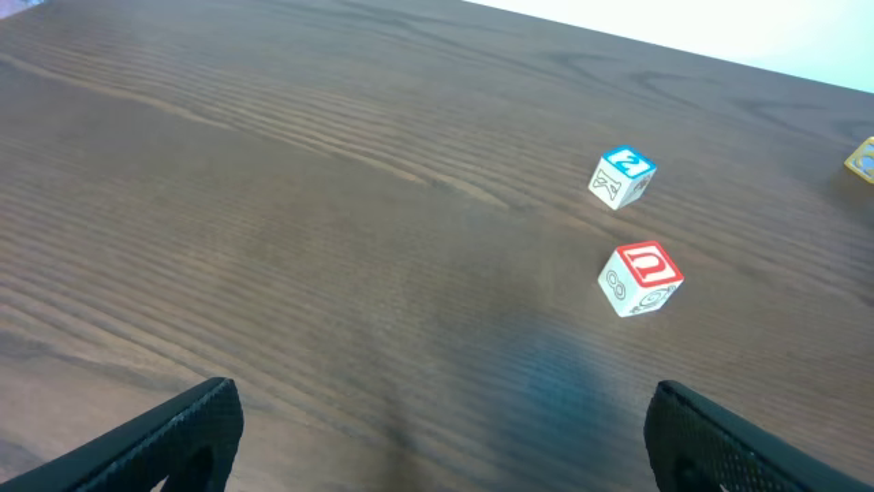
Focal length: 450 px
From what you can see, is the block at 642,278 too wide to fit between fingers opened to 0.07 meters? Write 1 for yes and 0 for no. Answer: 0
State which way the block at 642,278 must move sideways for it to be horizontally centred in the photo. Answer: left
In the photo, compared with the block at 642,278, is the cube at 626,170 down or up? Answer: up
